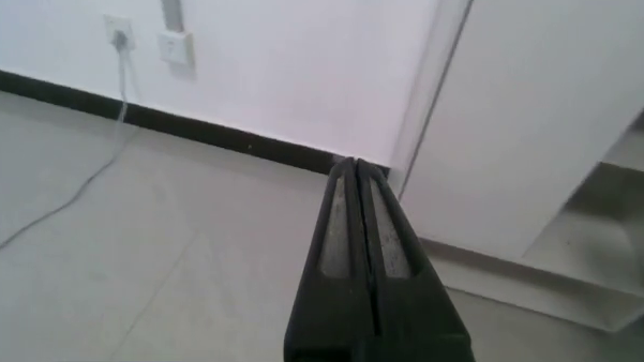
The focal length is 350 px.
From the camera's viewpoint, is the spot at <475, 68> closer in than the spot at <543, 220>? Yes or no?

yes

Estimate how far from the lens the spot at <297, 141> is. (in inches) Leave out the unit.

33.5

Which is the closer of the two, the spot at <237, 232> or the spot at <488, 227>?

spot at <488, 227>

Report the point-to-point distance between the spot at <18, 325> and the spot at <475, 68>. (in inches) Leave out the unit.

30.5

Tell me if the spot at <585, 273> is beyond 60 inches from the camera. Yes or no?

no

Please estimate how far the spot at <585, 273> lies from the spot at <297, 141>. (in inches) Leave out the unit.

24.9

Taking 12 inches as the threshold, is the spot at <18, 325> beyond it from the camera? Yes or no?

yes

